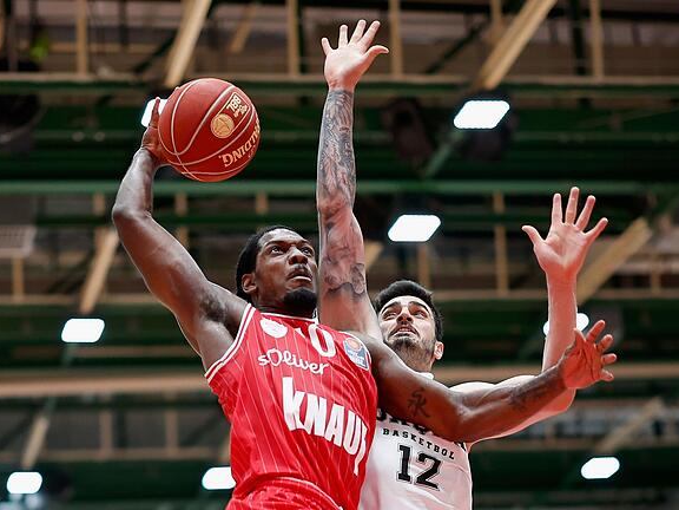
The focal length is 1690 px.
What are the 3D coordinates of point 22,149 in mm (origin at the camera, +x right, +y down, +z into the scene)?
(-2763, -921, 14832)

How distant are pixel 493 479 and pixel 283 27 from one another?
8855 millimetres

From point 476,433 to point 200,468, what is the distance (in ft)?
58.7

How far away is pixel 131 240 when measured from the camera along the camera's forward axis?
5787 millimetres

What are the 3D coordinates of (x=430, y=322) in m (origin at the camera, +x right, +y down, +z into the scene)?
(0.38, 0.28, 6.95)

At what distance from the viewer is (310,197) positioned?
57.5 ft

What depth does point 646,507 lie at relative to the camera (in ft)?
88.2

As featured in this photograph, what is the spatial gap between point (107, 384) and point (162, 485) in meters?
4.79

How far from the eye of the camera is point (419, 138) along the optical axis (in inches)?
606

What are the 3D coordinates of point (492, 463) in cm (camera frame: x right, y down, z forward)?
(221, 302, 2451)

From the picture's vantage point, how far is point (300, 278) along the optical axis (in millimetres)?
5953

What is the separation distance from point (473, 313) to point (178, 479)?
18.9 ft

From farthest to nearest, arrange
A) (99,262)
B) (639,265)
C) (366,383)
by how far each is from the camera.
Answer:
(639,265), (99,262), (366,383)

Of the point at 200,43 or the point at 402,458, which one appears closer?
the point at 402,458

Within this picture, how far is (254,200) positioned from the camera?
19192 millimetres

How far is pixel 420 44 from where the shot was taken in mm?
17316

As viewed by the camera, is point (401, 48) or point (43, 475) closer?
point (401, 48)

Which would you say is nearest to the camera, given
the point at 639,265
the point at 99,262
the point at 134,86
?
the point at 134,86

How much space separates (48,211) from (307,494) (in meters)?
15.0

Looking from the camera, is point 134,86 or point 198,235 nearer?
point 134,86

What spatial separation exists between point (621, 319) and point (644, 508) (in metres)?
7.88

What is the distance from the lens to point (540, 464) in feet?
81.8

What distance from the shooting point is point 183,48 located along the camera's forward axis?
1403 centimetres
